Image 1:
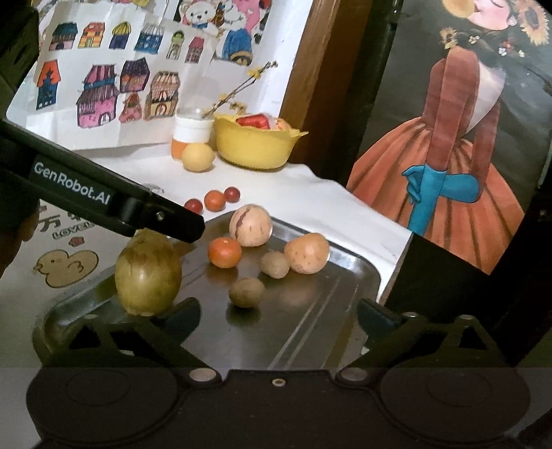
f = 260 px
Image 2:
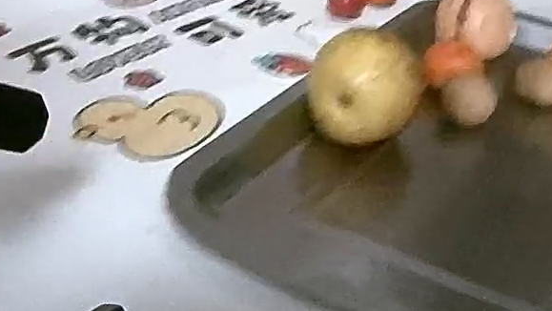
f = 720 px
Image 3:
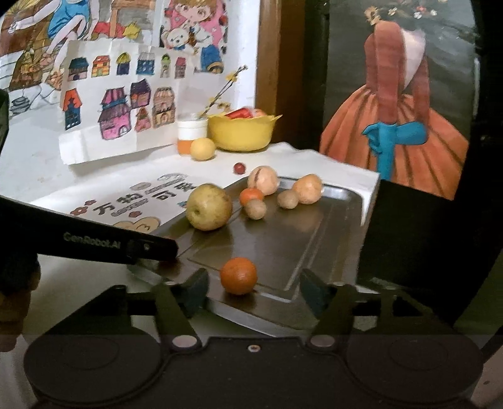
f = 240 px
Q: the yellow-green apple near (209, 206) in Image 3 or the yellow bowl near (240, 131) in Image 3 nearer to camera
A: The yellow-green apple is nearer the lens.
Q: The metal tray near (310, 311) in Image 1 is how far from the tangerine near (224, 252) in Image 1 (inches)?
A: approx 3.8 inches
